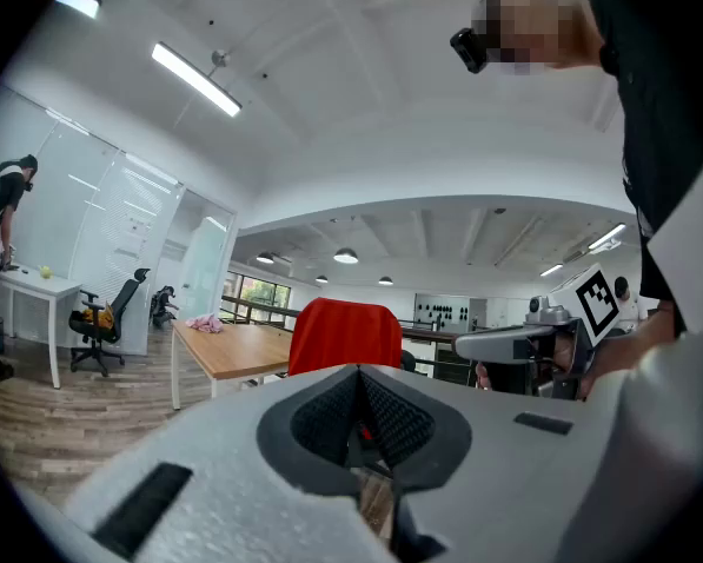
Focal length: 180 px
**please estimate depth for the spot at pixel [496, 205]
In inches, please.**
about 52.2 in

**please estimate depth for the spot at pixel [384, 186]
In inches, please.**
about 68.1 in

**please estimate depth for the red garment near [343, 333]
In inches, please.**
about 22.8 in

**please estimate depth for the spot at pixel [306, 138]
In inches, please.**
about 97.6 in

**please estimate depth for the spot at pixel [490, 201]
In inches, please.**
about 51.4 in

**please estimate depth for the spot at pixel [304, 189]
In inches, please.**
about 91.1 in

